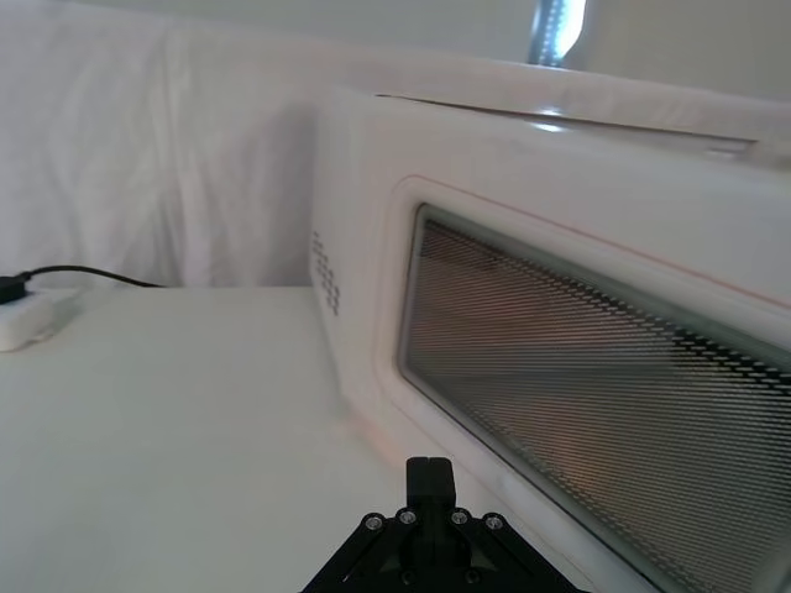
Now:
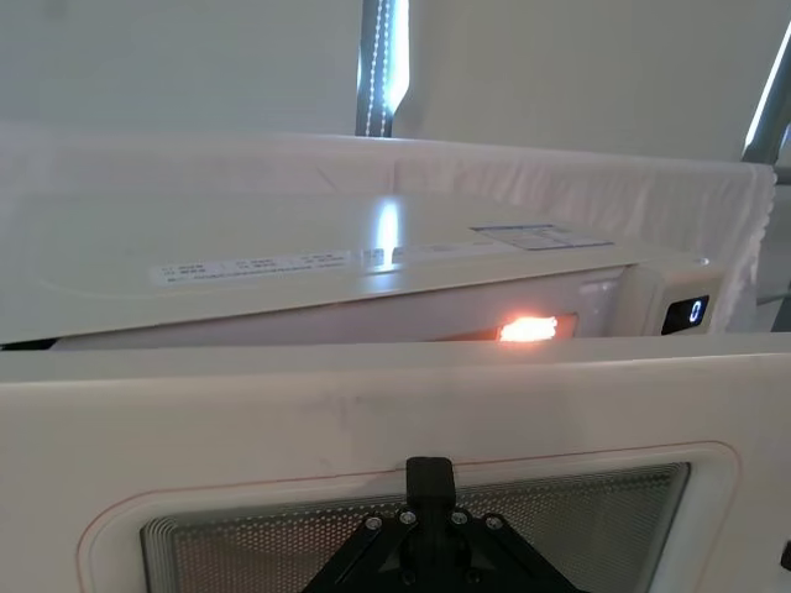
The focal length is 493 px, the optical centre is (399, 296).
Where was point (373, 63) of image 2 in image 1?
[552, 11]
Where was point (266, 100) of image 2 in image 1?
[458, 40]
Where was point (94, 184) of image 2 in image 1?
[353, 82]
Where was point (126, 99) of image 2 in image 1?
[358, 33]
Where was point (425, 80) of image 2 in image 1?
[596, 28]
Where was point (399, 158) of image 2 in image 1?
[568, 85]
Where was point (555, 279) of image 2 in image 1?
[686, 137]
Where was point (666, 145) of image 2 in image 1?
out of view
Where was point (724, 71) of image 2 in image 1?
out of view
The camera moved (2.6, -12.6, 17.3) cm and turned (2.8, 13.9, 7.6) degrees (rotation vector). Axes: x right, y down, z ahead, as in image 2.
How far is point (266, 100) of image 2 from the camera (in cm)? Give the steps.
Same point in image 1: (458, 40)
Lens distortion: small
Without the rotation = (458, 40) rotated by (-2.8, -13.9, -7.6) degrees = (306, 70)
Shift in x = 306 - 266 = 40 px
Pixels from centre = 306 - 399 = -93 px
Depth = (focal length * move right - pixels from centre * move ahead) / shift = (493 * 2.6 - (-93) * 17.3) / 40 = (1281.8 - (-1608.9)) / 40 = 2890.7 / 40 = 72.3 cm
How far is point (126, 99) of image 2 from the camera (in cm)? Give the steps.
Same point in image 1: (358, 33)
Lens distortion: small
Without the rotation = (358, 33) rotated by (-2.8, -13.9, -7.6) degrees = (201, 65)
Shift in x = 201 - 126 = 75 px
Pixels from centre = 201 - 399 = -198 px
Depth = (focal length * move right - pixels from centre * move ahead) / shift = (493 * 2.6 - (-198) * 17.3) / 75 = (1281.8 - (-3425.4)) / 75 = 4707.2 / 75 = 62.8 cm
